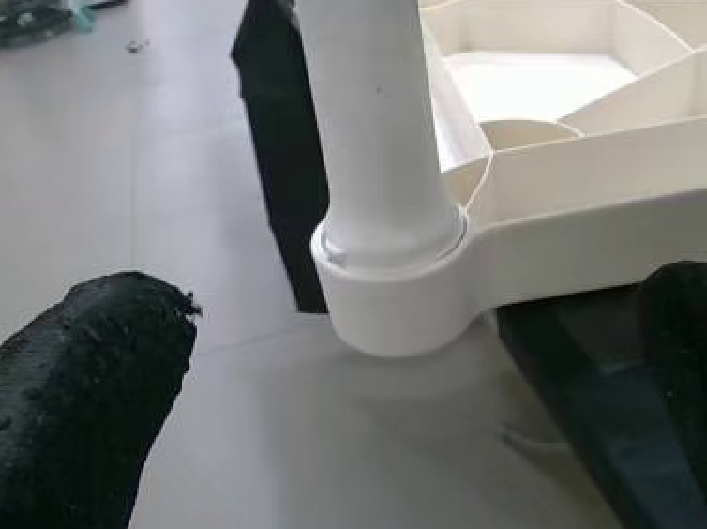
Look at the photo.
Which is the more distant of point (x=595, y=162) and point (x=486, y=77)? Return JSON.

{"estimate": "point (x=486, y=77)"}

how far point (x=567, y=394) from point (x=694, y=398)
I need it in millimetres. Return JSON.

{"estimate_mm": 145}

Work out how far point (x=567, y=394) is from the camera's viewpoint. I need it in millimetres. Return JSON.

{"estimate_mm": 228}

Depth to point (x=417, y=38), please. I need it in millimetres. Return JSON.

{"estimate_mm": 226}

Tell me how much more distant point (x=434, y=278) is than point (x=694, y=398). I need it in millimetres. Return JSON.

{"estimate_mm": 163}

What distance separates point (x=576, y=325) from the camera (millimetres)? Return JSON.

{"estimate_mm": 254}

